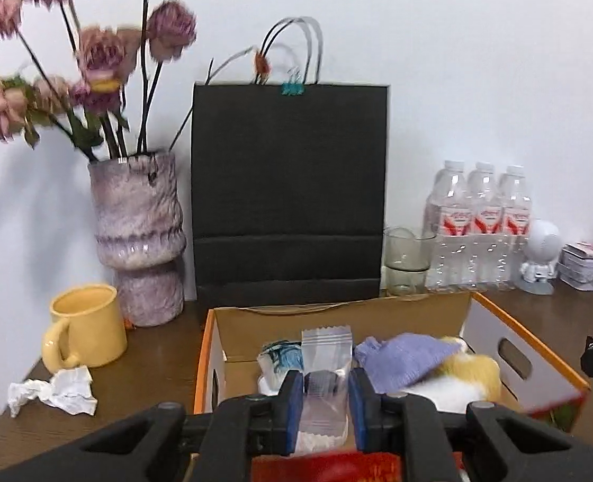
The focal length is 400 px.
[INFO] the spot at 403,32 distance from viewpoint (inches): 22.5
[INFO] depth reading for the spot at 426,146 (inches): 24.9
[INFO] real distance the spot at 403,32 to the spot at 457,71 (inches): 4.5
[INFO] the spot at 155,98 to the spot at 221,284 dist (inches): 12.2
